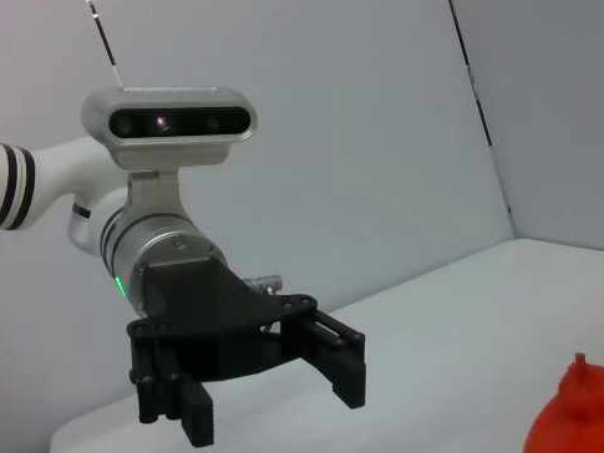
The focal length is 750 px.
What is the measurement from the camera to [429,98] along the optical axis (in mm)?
928

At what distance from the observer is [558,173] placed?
83.3 cm

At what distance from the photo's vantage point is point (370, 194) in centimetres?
92.6

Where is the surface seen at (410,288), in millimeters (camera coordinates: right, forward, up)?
(131, 908, -75)

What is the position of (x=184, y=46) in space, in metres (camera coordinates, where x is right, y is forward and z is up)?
(-0.130, 0.850, 0.200)

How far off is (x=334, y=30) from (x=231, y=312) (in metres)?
0.59

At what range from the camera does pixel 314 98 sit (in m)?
0.89

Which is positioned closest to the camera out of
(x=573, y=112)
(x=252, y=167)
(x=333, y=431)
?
(x=333, y=431)

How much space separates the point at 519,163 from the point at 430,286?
18.5 centimetres

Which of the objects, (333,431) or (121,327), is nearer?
(333,431)

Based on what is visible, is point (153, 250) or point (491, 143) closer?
point (153, 250)

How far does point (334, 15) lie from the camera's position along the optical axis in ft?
2.90

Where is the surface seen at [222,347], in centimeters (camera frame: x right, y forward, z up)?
(-3.7, 35.1, -5.6)

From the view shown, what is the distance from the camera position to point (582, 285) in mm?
728

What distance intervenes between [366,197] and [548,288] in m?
0.26

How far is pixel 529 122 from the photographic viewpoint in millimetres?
847

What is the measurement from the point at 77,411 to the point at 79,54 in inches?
15.51

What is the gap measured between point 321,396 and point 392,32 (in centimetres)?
45.8

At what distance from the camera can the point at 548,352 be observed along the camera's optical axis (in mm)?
607

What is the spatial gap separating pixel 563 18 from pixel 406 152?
0.26 meters

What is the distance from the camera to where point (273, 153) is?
89.1 centimetres

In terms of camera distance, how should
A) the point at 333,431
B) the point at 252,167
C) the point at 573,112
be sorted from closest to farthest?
the point at 333,431, the point at 573,112, the point at 252,167
